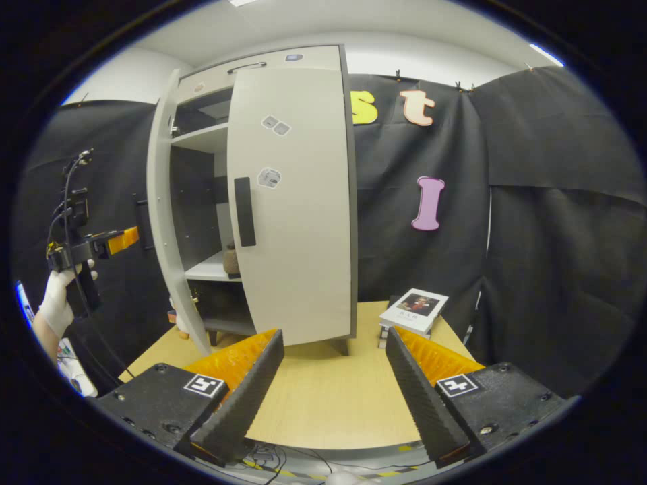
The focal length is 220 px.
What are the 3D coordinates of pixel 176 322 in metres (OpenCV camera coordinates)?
(-0.591, 0.356, 0.652)

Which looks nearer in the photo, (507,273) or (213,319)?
(213,319)

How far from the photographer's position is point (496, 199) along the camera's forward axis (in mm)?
797

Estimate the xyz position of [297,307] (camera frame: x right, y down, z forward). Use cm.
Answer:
(-6.2, 17.4, 48.8)

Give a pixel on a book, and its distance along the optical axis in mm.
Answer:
(416,310), 670 mm

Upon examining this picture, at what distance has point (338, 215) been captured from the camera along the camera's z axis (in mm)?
465

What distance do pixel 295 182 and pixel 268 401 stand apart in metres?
0.619

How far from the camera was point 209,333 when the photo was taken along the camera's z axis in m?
0.617

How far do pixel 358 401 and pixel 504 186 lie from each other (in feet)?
3.724

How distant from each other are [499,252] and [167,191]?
1.371 metres

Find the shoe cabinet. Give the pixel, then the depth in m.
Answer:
(275, 202), 0.421 m

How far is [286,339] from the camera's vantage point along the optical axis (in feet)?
1.644

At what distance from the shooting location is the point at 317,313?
0.505 m

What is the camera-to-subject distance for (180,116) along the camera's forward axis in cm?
44.9

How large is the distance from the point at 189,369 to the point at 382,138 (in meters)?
1.161

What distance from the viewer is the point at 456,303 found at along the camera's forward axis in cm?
100.1

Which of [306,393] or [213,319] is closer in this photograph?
[306,393]

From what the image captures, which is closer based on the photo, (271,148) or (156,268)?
(271,148)

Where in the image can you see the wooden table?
(330, 391)

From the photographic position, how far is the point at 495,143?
710 millimetres
